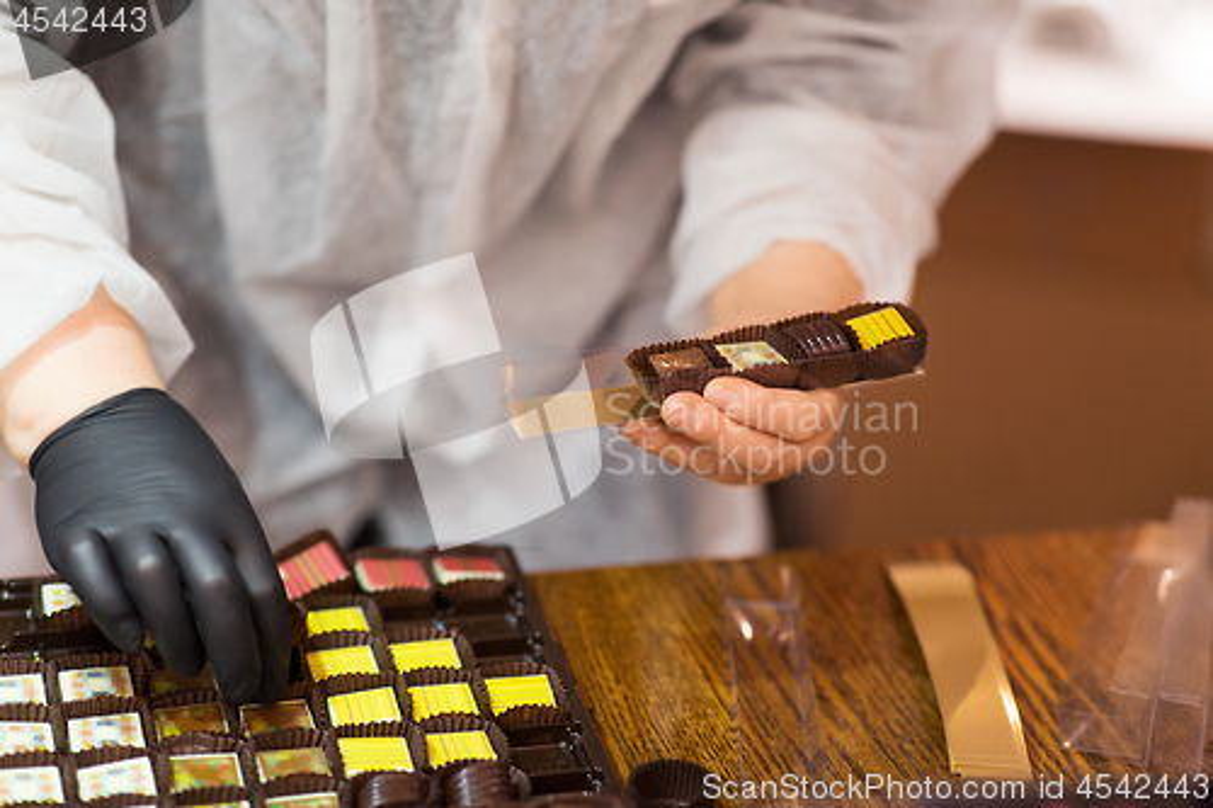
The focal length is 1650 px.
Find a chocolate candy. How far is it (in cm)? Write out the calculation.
Pixel: (374, 755)
Endpoints: (338, 748), (411, 755)
Apparent size = √((411 - 338)² + (755 - 748)²) = 73 px
Real size ≈ 3.3 cm
Distance = focal length × real size / apparent size = 1650 × 3.3 / 73 = 74.6 cm
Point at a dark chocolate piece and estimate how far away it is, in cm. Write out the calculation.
Pixel: (481, 784)
Endpoints: (442, 789), (513, 780)
Apparent size = √((513 - 442)² + (789 - 780)²) = 72 px
Real size ≈ 3.0 cm
Distance = focal length × real size / apparent size = 1650 × 3.0 / 72 = 68.8 cm
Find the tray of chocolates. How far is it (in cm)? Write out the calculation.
Pixel: (789, 353)
Endpoints: (629, 370), (925, 336)
Apparent size = √((925 - 629)² + (370 - 336)²) = 298 px
Real size ≈ 14.3 cm
Distance = focal length × real size / apparent size = 1650 × 14.3 / 298 = 79.2 cm
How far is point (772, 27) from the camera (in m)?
1.000
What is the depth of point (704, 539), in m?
1.130
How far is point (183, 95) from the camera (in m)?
0.927
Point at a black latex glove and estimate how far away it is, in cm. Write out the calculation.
Pixel: (163, 542)
Endpoints: (73, 418), (275, 700)
Apparent size = √((275 - 73)² + (700 - 418)²) = 347 px
Real size ≈ 15.4 cm
Distance = focal length × real size / apparent size = 1650 × 15.4 / 347 = 73.2 cm
